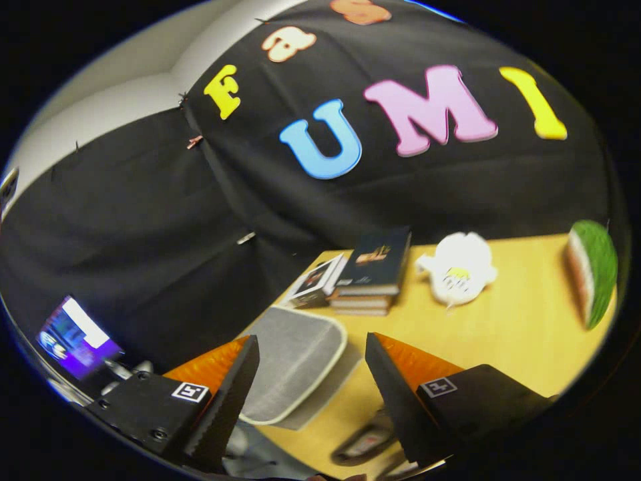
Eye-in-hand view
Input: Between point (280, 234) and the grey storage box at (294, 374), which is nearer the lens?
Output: the grey storage box at (294, 374)
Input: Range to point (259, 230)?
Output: about 119.2 cm
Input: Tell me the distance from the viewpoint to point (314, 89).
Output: about 62.3 cm
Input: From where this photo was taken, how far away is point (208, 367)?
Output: about 8.7 cm
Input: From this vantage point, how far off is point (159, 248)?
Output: about 87.1 cm
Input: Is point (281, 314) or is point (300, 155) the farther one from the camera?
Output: point (300, 155)
